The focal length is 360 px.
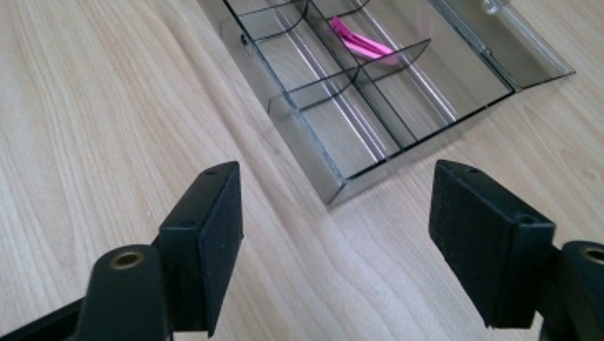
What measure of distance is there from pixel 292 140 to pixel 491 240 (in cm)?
13.5

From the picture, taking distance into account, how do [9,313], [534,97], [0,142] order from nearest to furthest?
[9,313] < [0,142] < [534,97]

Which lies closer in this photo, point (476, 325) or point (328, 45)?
point (476, 325)

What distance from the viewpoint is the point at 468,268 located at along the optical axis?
84 millimetres

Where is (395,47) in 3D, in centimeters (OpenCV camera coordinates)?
(6.7, -8.9, 25.7)

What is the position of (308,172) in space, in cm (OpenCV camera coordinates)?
(0.4, 0.1, 19.9)

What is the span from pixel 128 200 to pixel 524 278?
0.560 feet

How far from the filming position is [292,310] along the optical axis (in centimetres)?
17.4

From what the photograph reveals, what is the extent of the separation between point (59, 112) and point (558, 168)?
12.19 inches

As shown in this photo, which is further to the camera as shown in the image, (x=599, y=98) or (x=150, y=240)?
(x=599, y=98)

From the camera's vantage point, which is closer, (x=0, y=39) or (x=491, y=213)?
(x=491, y=213)

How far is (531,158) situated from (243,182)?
19.2 centimetres

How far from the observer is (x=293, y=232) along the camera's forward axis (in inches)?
7.48

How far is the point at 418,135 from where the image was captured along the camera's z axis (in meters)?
0.228

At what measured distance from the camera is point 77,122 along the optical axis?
19.2cm

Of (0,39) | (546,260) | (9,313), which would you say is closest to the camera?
(546,260)

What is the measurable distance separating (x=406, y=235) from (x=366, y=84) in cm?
9.9

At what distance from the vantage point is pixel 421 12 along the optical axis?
24.3 cm

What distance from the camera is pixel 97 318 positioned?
5.4 cm

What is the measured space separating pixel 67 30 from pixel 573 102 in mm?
355

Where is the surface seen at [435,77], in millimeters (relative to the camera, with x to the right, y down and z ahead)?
(93, -65, 251)

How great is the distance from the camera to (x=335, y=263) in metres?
0.187

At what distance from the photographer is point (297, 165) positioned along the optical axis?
206 millimetres
